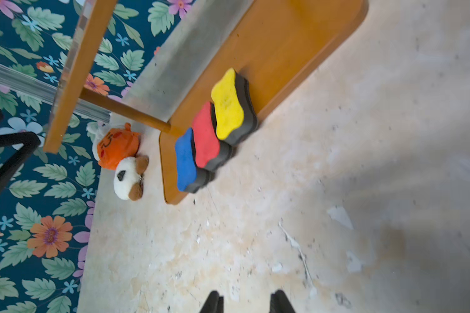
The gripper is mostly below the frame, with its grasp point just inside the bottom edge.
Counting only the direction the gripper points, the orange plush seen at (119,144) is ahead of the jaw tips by 33.0 cm.
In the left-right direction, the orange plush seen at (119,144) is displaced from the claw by 23.8 cm left.
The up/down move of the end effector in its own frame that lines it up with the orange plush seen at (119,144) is 3.2 cm down.
